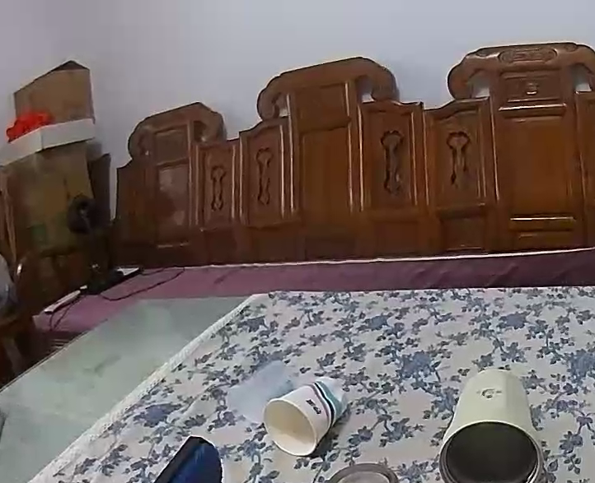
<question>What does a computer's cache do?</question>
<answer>It keeps frequently used data close at hand so it can be accessed faster.</answer>
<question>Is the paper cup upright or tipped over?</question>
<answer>Tipped over on its side</answer>
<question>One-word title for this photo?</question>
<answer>Tabletop</answer>
<question>Range to point 198,212, in feet? No need to be exact.</question>
<answer>7</answer>
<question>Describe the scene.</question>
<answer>A table with a blue-and-white floral cloth holds a paper cup and a pale cylindrical container, both lying on their sides. Behind it is a long carved wooden seat back with a purplish cushion against a pale wall. Cardboard boxes are stacked on the left, with something bright red on them.</answer>
